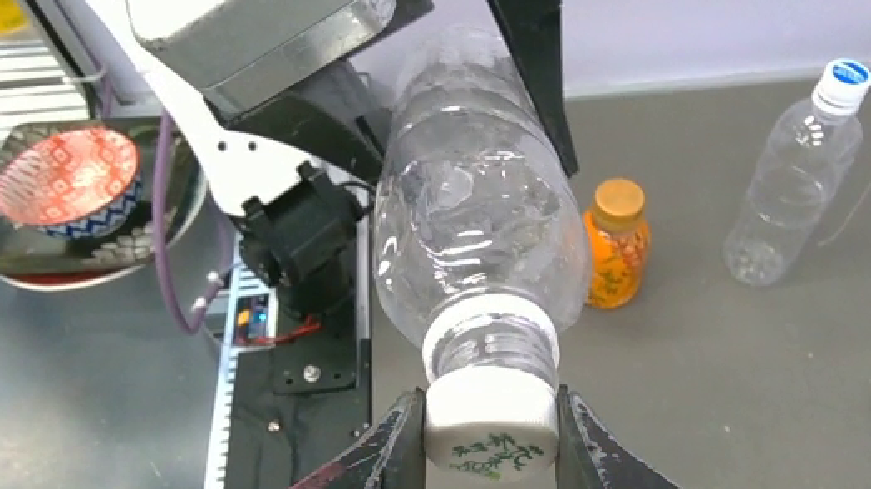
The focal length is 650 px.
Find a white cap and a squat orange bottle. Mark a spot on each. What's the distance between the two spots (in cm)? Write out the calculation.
White cap: pixel (846, 80), depth ≈ 42.6 cm
Squat orange bottle: pixel (620, 238), depth ≈ 51.4 cm
Difference in the image plane ≈ 16.5 cm
Depth difference = 51.4 − 42.6 = 8.8 cm
Straight-line distance = √(difference in the image plane² + depth difference²) = √(16.5² + 8.8²) = 18.7 cm
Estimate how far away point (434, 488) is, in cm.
50.4
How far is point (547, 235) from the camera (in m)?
0.16
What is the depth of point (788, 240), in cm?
54.0
